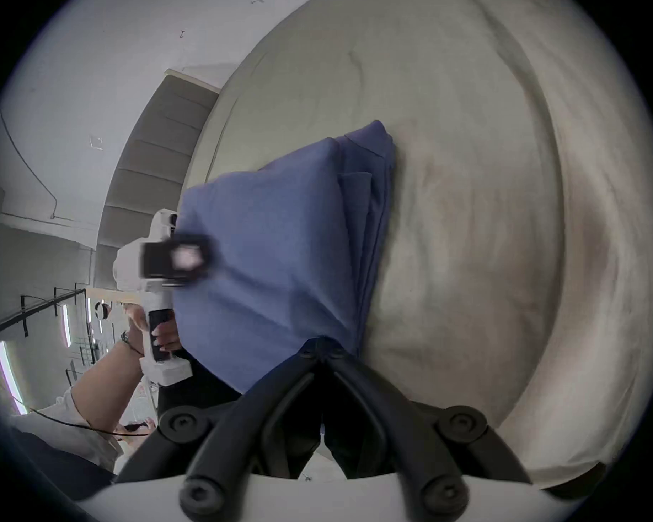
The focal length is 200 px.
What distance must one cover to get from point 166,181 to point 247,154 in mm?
776

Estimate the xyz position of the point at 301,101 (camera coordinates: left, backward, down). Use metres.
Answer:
(0.024, -0.159, -0.159)

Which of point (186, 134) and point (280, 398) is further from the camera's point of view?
point (186, 134)

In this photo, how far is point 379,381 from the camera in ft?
0.218

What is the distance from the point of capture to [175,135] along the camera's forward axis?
0.645 m

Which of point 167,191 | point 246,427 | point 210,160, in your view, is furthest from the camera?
point 167,191

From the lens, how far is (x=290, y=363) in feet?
0.267

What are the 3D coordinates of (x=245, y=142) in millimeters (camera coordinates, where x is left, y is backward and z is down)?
(109, -228, -160)

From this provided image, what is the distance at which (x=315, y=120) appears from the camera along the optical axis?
144 millimetres

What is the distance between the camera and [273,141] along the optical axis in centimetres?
17.6

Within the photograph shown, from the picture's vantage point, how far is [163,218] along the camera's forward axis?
19.6cm

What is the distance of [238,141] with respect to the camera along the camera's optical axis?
24.8 cm

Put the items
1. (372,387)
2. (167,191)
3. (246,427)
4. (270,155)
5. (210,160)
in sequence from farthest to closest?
(167,191) > (210,160) > (270,155) > (372,387) > (246,427)

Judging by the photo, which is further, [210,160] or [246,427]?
[210,160]

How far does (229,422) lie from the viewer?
44 millimetres

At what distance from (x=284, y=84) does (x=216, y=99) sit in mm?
1049

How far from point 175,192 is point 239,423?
97.3 centimetres

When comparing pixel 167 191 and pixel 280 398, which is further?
pixel 167 191

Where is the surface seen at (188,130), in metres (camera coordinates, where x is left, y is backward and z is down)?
(0.670, -0.691, -0.633)

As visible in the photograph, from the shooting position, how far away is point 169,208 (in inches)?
26.69

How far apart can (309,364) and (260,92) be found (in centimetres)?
37.4

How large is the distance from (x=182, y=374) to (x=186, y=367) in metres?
0.013

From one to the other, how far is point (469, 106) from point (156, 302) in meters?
0.361
